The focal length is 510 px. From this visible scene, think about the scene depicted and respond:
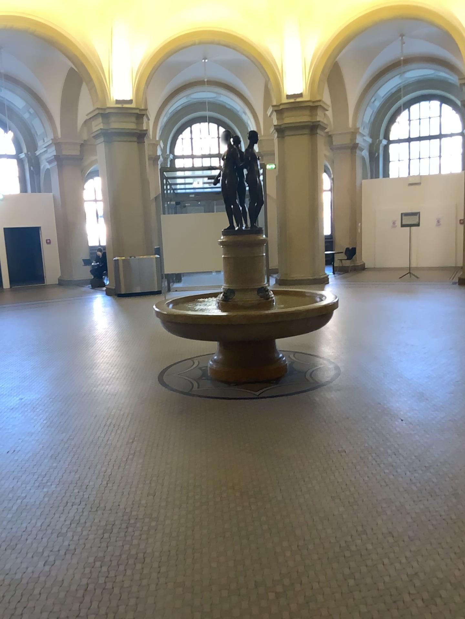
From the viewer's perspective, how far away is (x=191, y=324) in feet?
16.0

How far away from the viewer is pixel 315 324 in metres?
4.89

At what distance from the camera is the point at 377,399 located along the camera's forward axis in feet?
14.7

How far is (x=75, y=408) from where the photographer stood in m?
4.53

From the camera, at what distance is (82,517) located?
281cm

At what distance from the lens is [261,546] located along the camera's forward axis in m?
2.47

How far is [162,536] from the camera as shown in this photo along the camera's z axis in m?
2.59

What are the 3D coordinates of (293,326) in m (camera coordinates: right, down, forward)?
(0.57, 0.22, 4.78)

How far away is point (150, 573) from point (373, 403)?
260cm

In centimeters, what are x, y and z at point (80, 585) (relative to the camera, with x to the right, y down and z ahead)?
(-67, 125, 227)

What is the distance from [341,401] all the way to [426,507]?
5.70ft

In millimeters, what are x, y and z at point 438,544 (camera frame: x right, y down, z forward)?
(983, 1149, 2439)

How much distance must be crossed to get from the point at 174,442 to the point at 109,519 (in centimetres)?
101

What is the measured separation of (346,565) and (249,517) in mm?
595

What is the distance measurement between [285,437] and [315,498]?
88cm

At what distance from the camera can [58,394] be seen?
4.92m

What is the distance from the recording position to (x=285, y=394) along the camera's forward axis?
4738 mm

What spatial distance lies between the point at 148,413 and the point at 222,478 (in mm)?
1362
